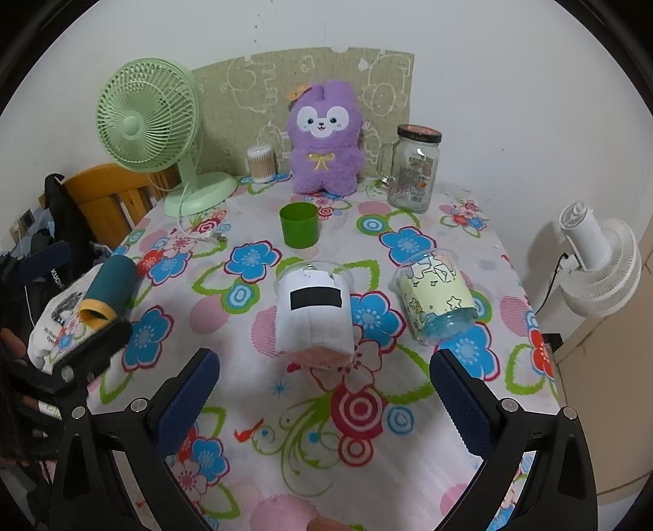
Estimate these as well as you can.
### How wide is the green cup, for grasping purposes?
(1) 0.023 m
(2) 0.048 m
(2)

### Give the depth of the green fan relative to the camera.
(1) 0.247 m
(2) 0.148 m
(1)

